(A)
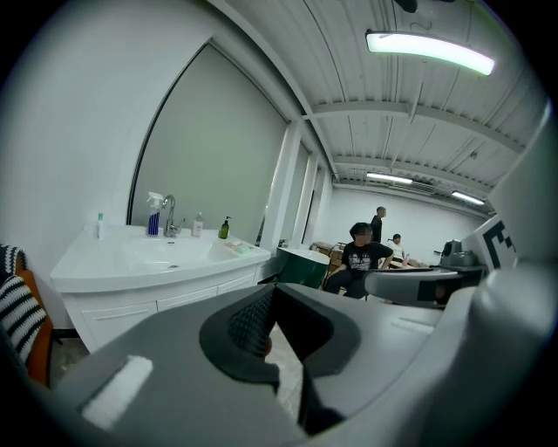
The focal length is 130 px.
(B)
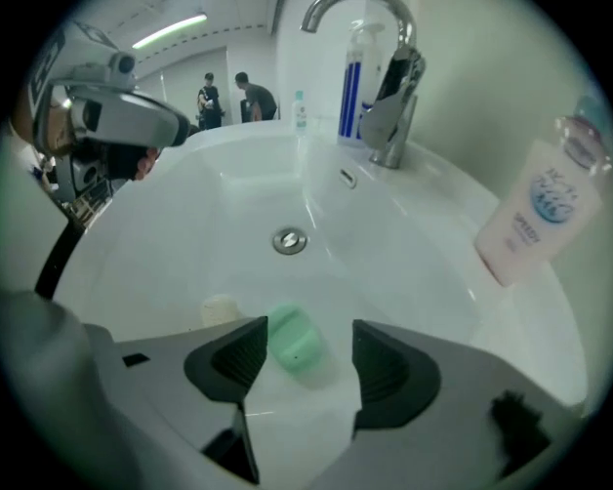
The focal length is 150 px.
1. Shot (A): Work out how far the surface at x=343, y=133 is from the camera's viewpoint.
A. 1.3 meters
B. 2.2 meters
B.
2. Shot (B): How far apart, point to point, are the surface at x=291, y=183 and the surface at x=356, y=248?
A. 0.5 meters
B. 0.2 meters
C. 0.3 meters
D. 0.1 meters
C.
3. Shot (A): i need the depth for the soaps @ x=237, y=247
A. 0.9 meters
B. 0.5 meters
A.
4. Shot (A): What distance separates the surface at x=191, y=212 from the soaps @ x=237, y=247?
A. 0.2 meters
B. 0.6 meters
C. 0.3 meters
B.
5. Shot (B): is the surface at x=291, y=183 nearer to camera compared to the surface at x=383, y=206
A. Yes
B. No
B.
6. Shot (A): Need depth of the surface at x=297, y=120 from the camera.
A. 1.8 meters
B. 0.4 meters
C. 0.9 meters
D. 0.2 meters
A.
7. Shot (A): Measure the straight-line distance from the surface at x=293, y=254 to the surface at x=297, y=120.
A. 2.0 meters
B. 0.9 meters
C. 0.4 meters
A.
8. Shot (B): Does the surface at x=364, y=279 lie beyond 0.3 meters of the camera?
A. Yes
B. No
B.
